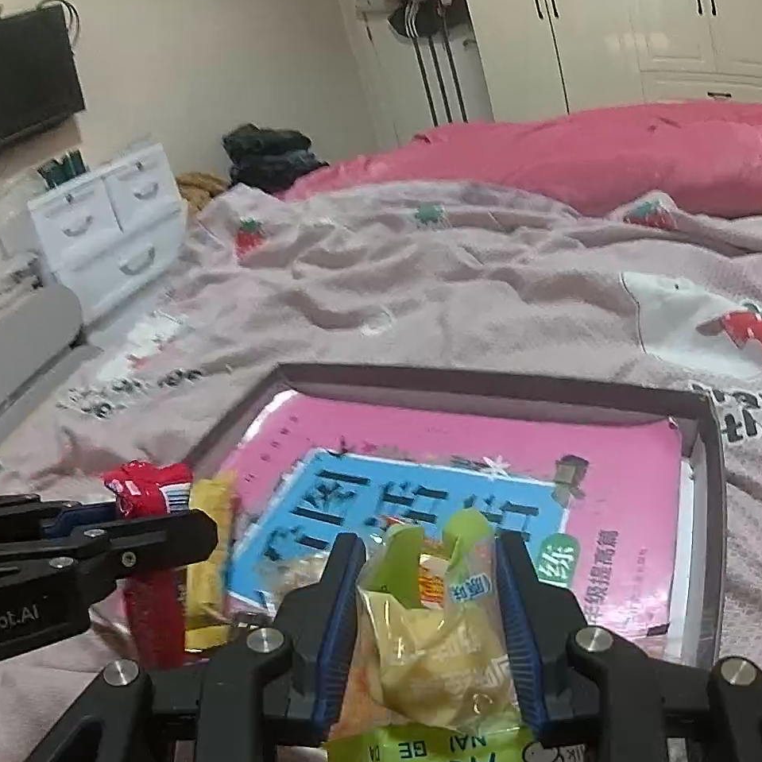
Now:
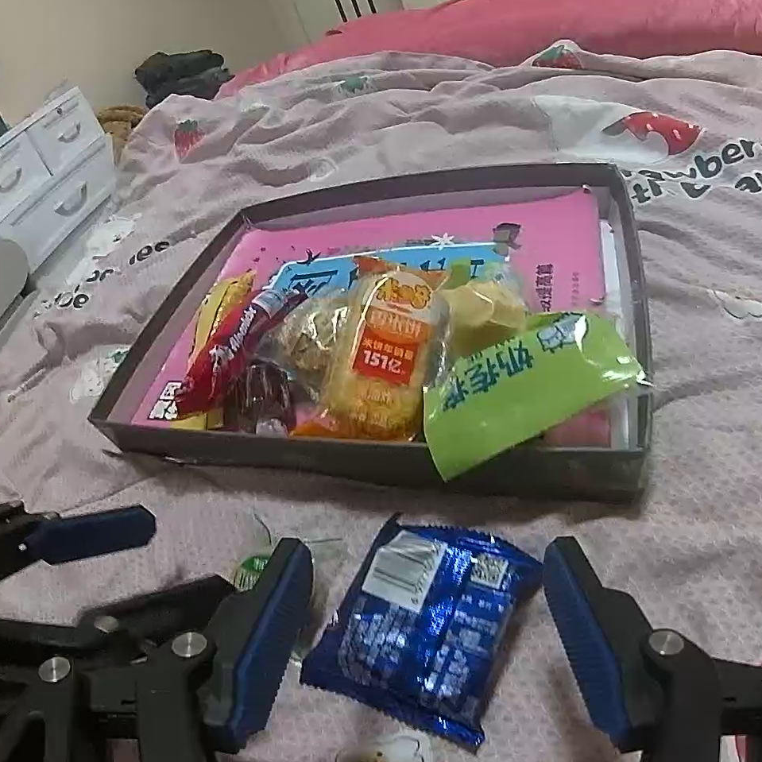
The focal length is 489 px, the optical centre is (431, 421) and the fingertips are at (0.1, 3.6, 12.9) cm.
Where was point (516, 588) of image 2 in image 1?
out of view
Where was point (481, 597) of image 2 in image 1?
out of view
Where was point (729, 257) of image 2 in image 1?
out of view
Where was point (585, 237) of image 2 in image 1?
[661, 498]
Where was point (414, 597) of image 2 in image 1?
out of view
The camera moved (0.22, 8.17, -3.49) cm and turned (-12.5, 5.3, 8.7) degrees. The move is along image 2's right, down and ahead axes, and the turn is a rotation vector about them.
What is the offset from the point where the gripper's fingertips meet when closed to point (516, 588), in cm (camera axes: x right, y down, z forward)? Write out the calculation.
Same point in image 1: out of view, so can't triangulate
Estimated depth ≈ 15.1 cm
Right of the camera ≈ 2.7 cm
Down from the camera ≈ 5.4 cm
Offset = (right, down, depth) − fingertips = (2.7, 5.4, 15.1) − (0.1, 3.6, 12.9) = (2.6, 1.8, 2.2) cm
Between the fingers? no
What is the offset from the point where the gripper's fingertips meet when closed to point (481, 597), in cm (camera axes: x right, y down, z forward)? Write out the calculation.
Same point in image 1: out of view, so can't triangulate
Estimated depth ≈ 14.9 cm
Right of the camera ≈ 1.6 cm
Down from the camera ≈ 5.7 cm
Offset = (right, down, depth) − fingertips = (1.6, 5.7, 14.9) − (0.1, 3.6, 12.9) = (1.5, 2.1, 2.0) cm
Between the fingers? no
